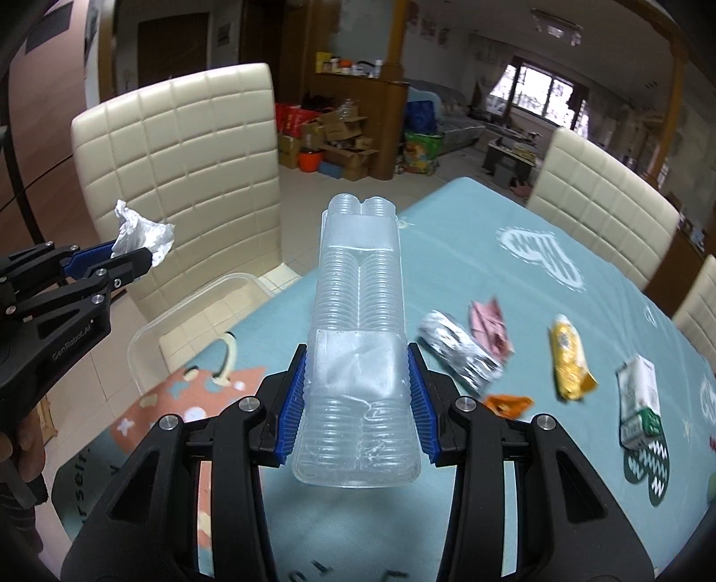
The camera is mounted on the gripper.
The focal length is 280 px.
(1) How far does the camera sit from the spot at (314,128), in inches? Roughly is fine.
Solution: From the lens, the spot at (314,128) is about 75 inches away.
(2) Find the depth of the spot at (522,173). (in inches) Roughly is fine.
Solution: The camera is separated from the spot at (522,173) by 96 inches.
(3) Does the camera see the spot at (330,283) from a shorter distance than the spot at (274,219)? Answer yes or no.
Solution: yes
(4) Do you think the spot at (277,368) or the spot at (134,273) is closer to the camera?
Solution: The spot at (277,368) and the spot at (134,273) differ in depth, and the closer of them is the spot at (134,273).
